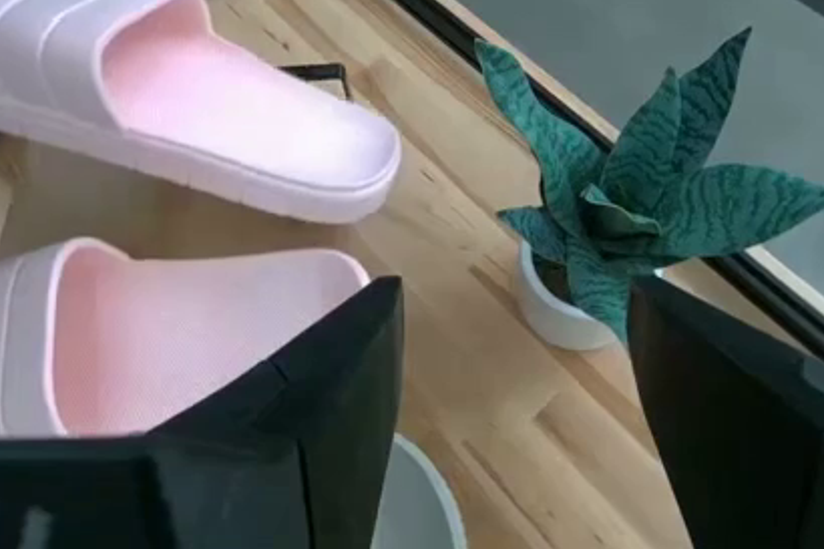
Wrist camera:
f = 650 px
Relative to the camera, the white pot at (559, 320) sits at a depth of 44.2 cm.
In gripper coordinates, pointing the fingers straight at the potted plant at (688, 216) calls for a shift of 11.1 cm right and 8.1 cm down.
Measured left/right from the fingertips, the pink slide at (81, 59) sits 17.3 cm left.
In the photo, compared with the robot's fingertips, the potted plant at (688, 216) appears higher.
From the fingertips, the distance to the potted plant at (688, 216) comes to 26.8 cm.
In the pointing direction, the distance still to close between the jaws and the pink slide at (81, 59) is 18.0 cm.
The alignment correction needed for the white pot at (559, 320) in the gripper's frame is 5.4 cm right and 18.2 cm down.
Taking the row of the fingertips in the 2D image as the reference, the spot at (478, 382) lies below it.
